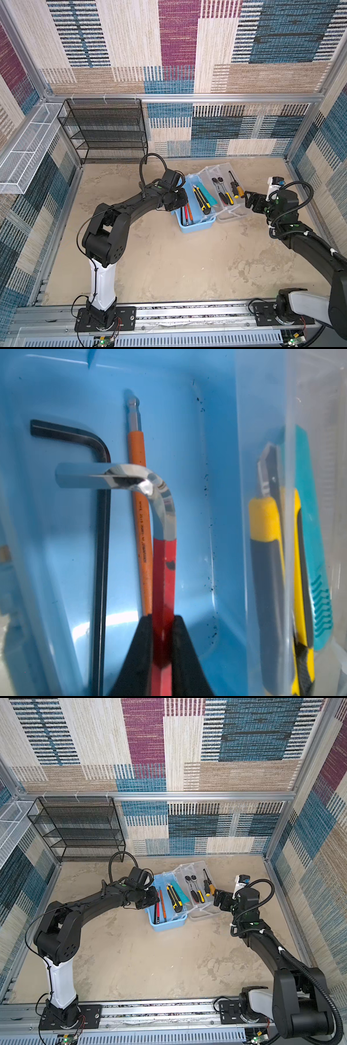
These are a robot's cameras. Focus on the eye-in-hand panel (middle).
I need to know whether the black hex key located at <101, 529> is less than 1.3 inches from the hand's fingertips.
No.
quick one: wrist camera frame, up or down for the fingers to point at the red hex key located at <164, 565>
Up.
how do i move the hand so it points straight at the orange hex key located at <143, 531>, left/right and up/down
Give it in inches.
0.5 inches to the left, then 0.5 inches up.
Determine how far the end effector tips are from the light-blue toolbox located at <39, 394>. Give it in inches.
Roughly 5.3 inches.
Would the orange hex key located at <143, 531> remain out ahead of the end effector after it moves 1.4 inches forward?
Yes.
